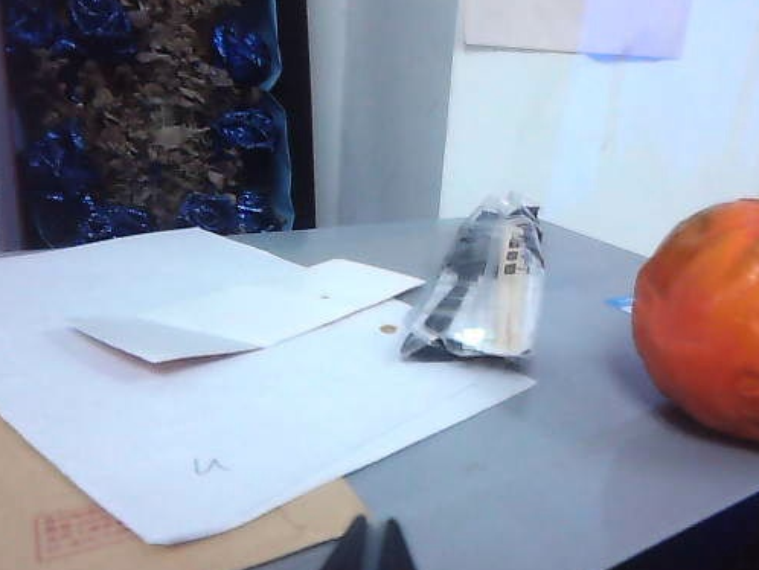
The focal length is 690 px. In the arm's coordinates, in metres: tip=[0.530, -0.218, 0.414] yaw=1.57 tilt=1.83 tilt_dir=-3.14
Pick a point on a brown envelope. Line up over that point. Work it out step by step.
Brown envelope: at (49, 541)
Spot straight below the gripper: below the picture
Offset right in the picture: about -0.070 m
Offset up in the picture: about 0.041 m
Picture right, in the arm's axes = (cos(yaw), sin(yaw)) = (cos(1.57), sin(1.57)) = (0.001, 1.000)
Picture up, in the arm's axes = (-sin(yaw), cos(yaw)) = (-1.000, 0.001)
Move = offset right * picture right + offset up * picture up = -0.070 * (0.001, 1.000) + 0.041 * (-1.000, 0.001) = (-0.041, -0.070) m
New position = tip + move = (0.530, -0.218) + (-0.041, -0.070) = (0.489, -0.288) m
Distance to move = sqrt((-0.041)^2 + (-0.070)^2) = 0.081 m
Lined up before moving (within 0.02 m)? 0.081 >= 0.02, so no
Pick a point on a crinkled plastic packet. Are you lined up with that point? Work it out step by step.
Crinkled plastic packet: at (479, 282)
Spot straight below the gripper: below the picture
Offset right in the picture: about 0.026 m
Offset up in the picture: about 0.211 m
Picture right, in the arm's axes = (cos(yaw), sin(yaw)) = (cos(1.57), sin(1.57)) = (0.001, 1.000)
Picture up, in the arm's axes = (-sin(yaw), cos(yaw)) = (-1.000, 0.001)
Move = offset right * picture right + offset up * picture up = 0.026 * (0.001, 1.000) + 0.211 * (-1.000, 0.001) = (-0.211, 0.026) m
New position = tip + move = (0.530, -0.218) + (-0.211, 0.026) = (0.319, -0.192) m
Distance to move = sqrt((-0.211)^2 + 0.026^2) = 0.213 m
Lined up (within 0.02 m)? 0.213 >= 0.02, so no
